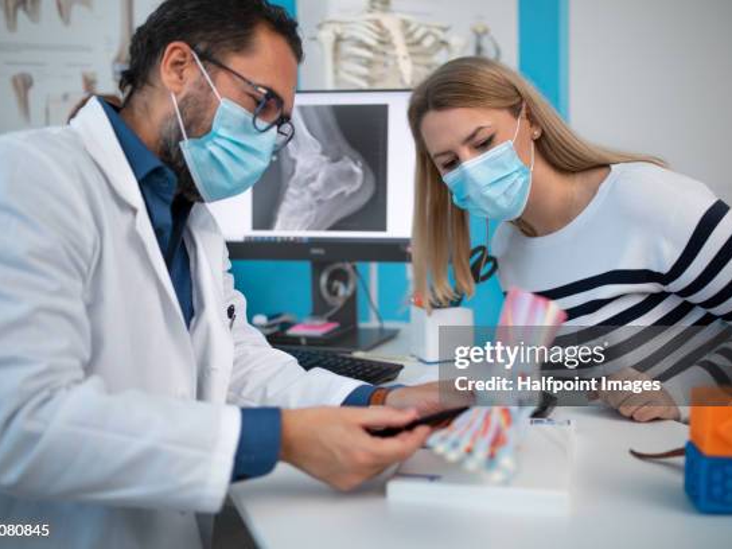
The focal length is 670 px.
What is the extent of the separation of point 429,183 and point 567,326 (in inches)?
18.7

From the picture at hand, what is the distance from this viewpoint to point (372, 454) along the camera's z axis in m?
0.77

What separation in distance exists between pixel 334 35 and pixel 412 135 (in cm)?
82

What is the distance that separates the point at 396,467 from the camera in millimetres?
851

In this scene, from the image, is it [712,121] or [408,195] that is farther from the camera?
[712,121]

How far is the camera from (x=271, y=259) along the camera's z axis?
184 cm

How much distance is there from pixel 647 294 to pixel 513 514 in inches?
32.5

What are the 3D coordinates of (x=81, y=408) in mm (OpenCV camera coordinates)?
(-306, 144, 724)

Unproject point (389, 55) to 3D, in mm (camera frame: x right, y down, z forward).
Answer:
(82, -765, 2358)

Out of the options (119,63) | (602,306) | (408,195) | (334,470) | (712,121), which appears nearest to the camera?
(334,470)

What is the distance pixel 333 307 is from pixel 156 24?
1008 millimetres

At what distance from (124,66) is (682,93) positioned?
85.5 inches

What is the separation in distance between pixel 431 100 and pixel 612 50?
1567mm

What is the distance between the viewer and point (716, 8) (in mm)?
2739

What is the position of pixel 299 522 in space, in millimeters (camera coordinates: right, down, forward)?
(-74, 274, 744)

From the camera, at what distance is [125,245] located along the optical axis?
954 mm

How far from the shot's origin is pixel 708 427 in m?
0.71

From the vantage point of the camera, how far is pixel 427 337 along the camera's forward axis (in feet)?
5.19

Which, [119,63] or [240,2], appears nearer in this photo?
[240,2]

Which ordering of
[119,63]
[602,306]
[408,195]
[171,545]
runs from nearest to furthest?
[171,545] < [602,306] < [408,195] < [119,63]

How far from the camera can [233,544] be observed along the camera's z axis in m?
1.51

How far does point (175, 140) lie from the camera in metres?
1.10

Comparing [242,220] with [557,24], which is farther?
[557,24]
